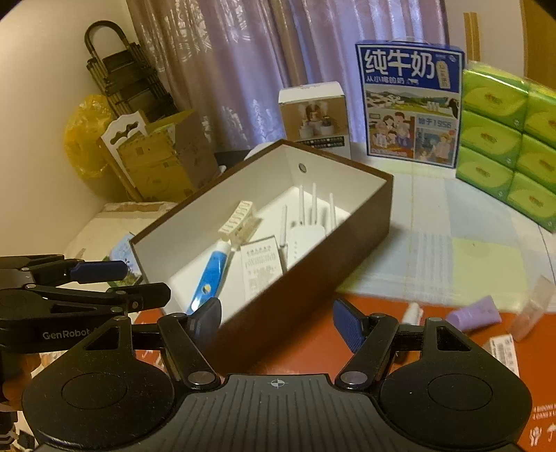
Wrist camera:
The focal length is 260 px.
The surface at (184, 45) has a depth from the camera of 124.7 centimetres.
In camera coordinates, the surface at (267, 331) has a depth of 29.4 centimetres.
The surface at (187, 160) sits 111.3 centimetres from the camera.
Measured point to point, the surface at (299, 57) and the surface at (442, 102) are 102.0 centimetres apart.
The image puts the surface at (209, 54) at a depth of 127.4 centimetres.
The direct distance between the surface at (209, 54) and the surface at (267, 331) works out to 165.2 centimetres.
Taking depth into account, the surface at (184, 45) and the surface at (265, 114) are 75.0 centimetres apart.
